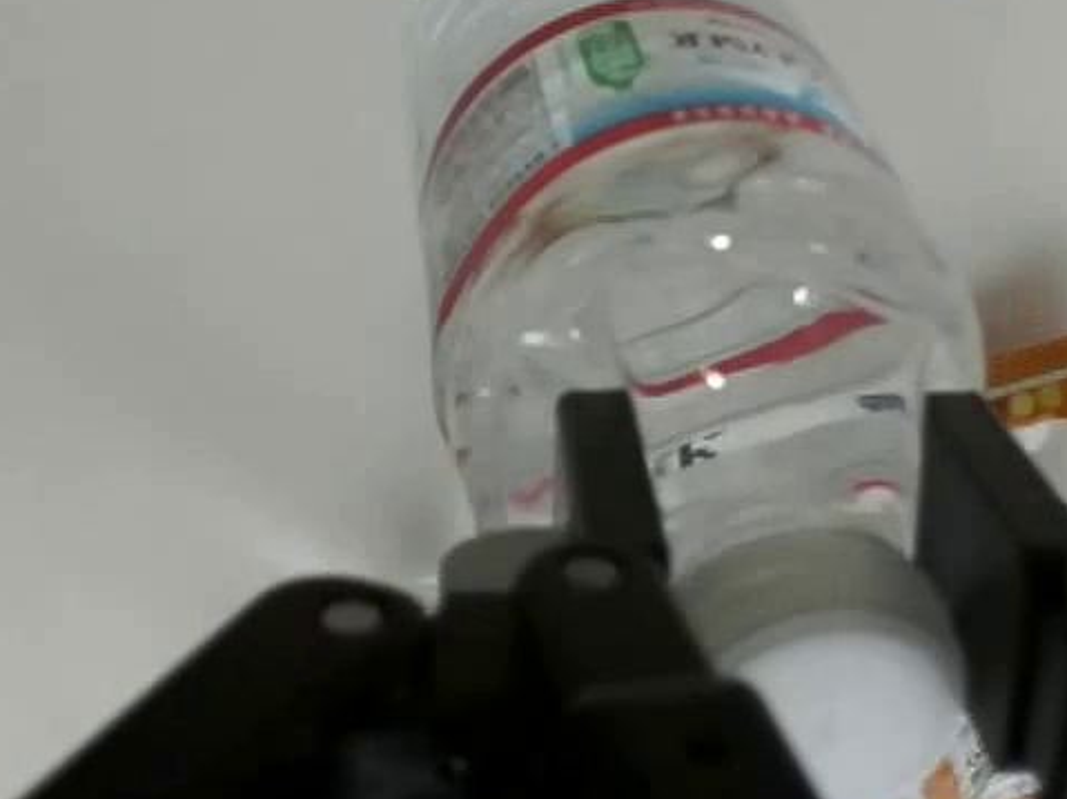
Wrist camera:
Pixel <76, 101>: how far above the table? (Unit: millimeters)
approx. 0 millimetres
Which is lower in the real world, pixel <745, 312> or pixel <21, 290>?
pixel <21, 290>
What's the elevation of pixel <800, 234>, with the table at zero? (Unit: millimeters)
approx. 176 millimetres
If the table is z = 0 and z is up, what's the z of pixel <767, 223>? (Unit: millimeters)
approx. 175 millimetres
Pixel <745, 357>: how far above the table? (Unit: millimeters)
approx. 188 millimetres
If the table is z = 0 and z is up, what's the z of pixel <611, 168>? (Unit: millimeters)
approx. 166 millimetres
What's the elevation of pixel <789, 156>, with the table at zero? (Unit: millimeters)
approx. 166 millimetres
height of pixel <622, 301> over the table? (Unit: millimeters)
approx. 181 millimetres
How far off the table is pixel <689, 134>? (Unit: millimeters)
approx. 163 millimetres
